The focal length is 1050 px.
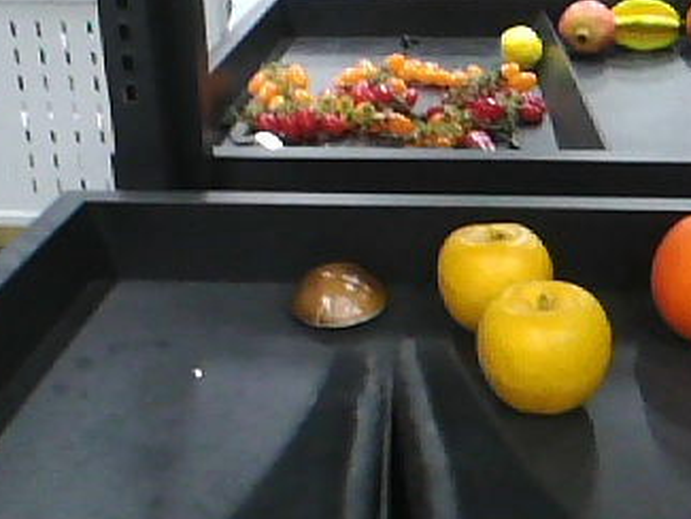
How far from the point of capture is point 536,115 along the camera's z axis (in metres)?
1.246

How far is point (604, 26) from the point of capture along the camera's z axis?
4.868 ft

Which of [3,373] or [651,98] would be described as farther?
[651,98]

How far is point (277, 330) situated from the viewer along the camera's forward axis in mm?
785

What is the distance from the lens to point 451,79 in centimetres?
136.7

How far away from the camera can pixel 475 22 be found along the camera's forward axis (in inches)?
64.04

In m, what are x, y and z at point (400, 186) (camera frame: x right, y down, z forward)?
(0.049, -0.065, 0.930)

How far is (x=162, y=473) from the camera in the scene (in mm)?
629

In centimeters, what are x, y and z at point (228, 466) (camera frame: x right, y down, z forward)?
(-6.7, 12.0, 63.2)

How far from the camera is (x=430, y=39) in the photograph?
1630mm

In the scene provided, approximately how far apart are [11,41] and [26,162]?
211 mm

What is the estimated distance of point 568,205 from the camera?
0.811 m

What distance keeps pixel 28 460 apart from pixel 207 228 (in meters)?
0.261

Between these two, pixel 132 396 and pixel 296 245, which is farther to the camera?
pixel 296 245

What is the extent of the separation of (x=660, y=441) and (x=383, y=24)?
1124 millimetres

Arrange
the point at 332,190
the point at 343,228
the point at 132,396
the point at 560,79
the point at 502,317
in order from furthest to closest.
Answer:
the point at 560,79 → the point at 332,190 → the point at 343,228 → the point at 132,396 → the point at 502,317

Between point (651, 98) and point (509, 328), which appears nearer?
point (509, 328)

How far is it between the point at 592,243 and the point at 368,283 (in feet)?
0.585

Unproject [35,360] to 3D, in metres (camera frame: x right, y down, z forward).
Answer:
(-0.214, 0.069, 0.752)

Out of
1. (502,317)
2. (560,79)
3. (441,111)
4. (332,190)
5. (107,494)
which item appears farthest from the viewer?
(560,79)

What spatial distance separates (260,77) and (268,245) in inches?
21.35

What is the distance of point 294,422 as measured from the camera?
0.673m

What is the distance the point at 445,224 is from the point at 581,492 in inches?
10.93
